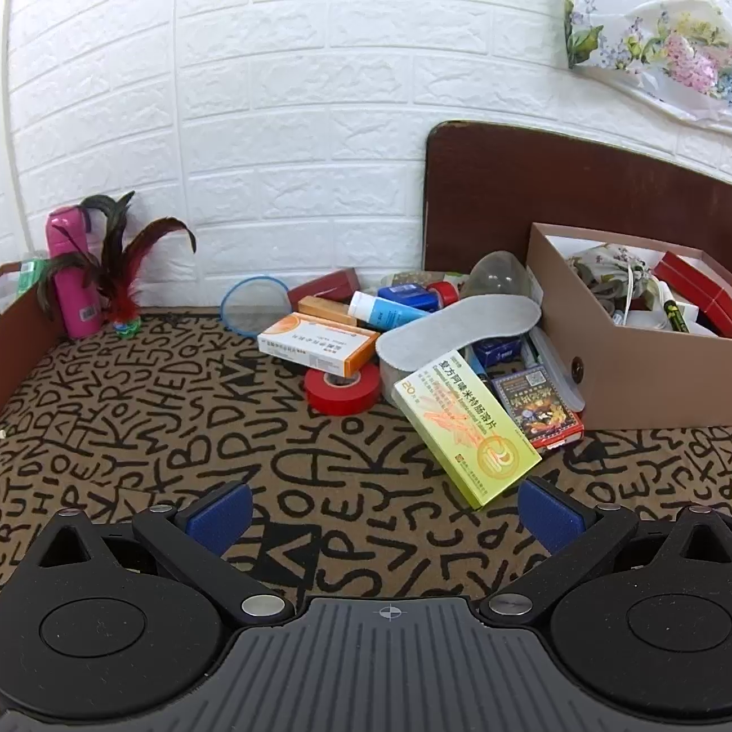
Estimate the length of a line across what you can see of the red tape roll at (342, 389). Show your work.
Physical size ≈ 7.0 cm
Edges: (306, 395), (380, 387)
Size in the image = √((380 − 306)² + (395 − 387)²) = 74 px
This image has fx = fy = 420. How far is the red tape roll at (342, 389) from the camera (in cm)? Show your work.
Distance = focal length × physical size / size in the image = 420 × 7.0 / 74 = 39.7 cm
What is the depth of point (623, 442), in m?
0.36
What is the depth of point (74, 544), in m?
0.07
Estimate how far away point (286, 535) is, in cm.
28.7
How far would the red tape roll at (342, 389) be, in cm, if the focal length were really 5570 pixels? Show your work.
Distance = focal length × physical size / size in the image = 5570 × 7.0 / 74 = 526.9 cm
